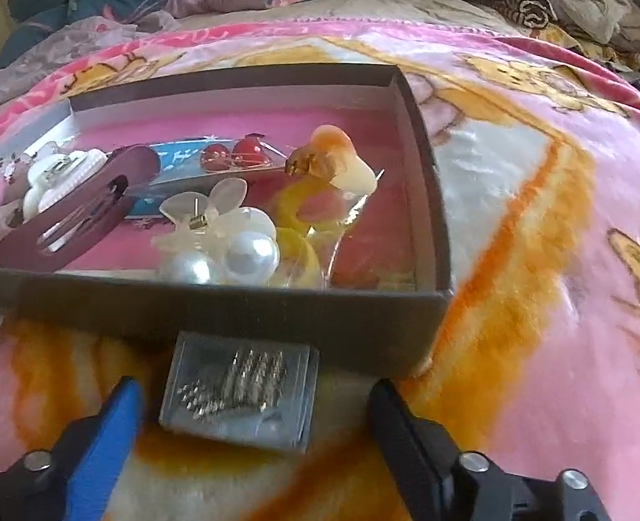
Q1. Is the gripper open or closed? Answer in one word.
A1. Open

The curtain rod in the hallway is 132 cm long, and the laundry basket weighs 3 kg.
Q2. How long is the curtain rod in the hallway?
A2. The curtain rod is 132 cm long.

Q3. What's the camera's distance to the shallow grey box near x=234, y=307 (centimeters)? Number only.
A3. 10.3

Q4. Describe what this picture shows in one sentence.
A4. A gripper's two jaws reach toward a small clear case of silvery metal pieces, next to a shallow dark box of hair accessories and trinkets on a colourful pink and orange blanket.

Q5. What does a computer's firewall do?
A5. Blocks unwanted network traffic

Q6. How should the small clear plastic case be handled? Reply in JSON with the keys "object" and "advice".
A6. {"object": "small clear plastic case", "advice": "Grip it gently by its sides and keep it level so the lid doesn't pop open and spill the pieces."}

